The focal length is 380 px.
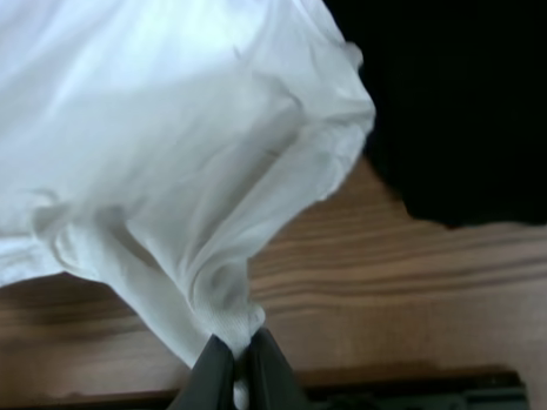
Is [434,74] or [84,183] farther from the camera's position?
[84,183]

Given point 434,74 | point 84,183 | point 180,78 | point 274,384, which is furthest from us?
point 84,183

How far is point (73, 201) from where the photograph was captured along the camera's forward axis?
0.358 m

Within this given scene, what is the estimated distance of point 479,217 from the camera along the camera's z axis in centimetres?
32.1

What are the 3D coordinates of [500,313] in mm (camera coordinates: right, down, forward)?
(197, 94, 343)

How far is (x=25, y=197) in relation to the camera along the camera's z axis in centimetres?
36.5

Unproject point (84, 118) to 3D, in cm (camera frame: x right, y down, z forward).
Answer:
(-18.2, -8.3, 35.3)

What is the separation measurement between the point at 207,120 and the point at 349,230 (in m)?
0.163

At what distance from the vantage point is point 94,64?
0.338 metres

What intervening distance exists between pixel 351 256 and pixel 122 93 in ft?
0.852

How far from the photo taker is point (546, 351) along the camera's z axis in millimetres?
342

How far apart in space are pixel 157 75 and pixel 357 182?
0.202 metres

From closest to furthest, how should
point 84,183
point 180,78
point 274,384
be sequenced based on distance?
point 274,384 → point 180,78 → point 84,183

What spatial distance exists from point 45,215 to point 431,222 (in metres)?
0.359

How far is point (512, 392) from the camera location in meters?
0.342

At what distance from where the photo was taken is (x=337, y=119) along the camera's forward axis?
1.050 feet

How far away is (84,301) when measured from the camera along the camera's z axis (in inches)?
16.89

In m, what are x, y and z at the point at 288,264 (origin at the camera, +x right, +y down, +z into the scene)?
(0.014, 0.058, 0.371)

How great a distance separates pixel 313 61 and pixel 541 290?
0.270 meters

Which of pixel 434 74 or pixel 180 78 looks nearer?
pixel 434 74

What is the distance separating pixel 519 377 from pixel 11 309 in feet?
1.825

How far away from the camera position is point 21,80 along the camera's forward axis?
348 millimetres

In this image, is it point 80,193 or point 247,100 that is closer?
point 247,100
